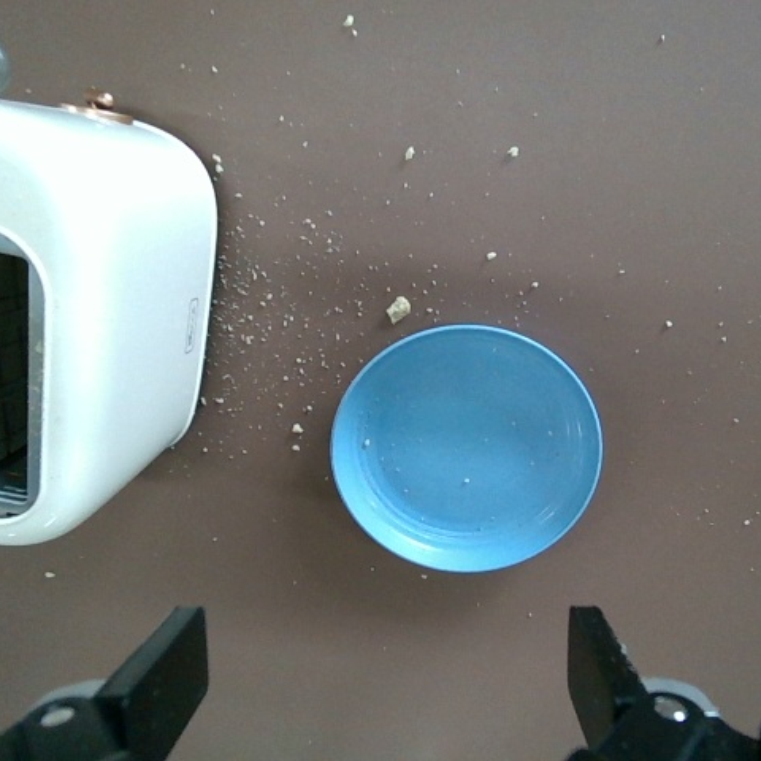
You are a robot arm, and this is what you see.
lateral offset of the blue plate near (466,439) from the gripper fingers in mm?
39 millimetres to the right
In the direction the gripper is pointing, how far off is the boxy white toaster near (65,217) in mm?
114 millimetres
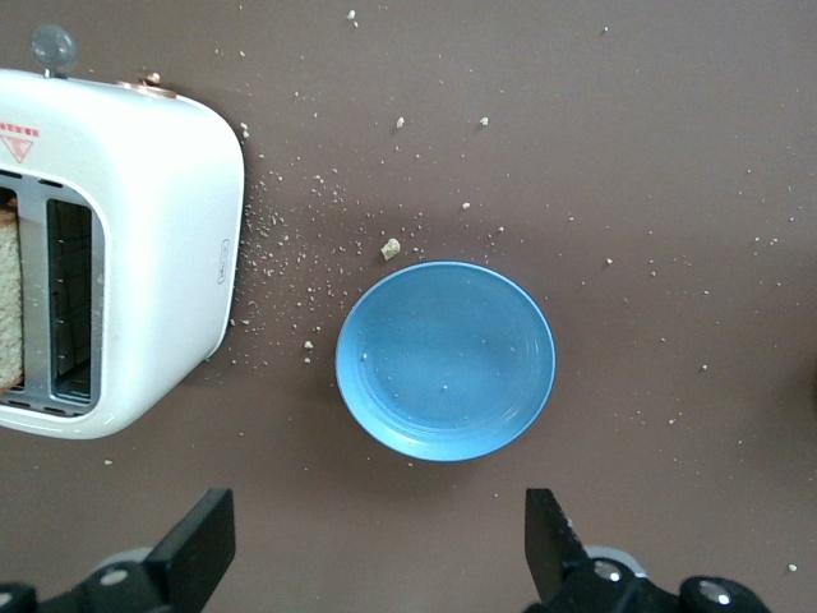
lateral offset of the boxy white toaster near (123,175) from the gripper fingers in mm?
147 millimetres to the left
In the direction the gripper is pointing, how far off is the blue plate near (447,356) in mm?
298 millimetres
